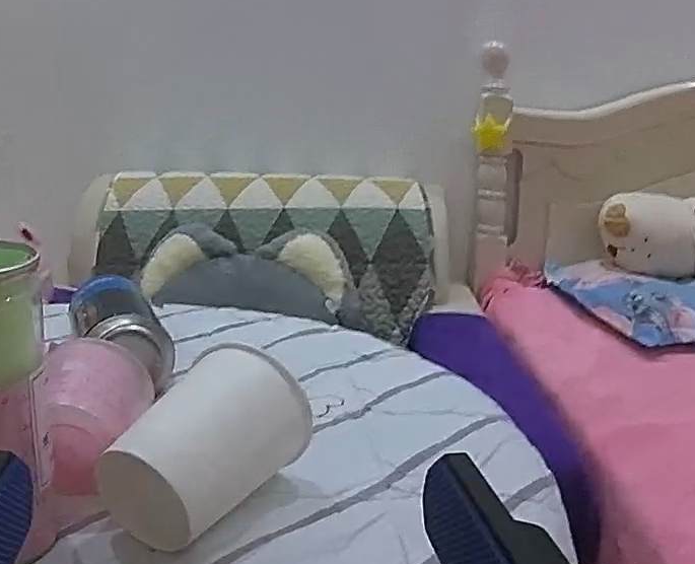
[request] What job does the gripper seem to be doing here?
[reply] Picking up or sorting tabletop items
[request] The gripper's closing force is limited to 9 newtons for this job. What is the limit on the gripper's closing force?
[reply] 9 newtons
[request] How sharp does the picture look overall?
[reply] Slightly soft and grainy
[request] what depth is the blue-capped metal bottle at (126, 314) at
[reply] roughly 38.8 cm
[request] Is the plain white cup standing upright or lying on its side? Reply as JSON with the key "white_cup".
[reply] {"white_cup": "lying on its side"}
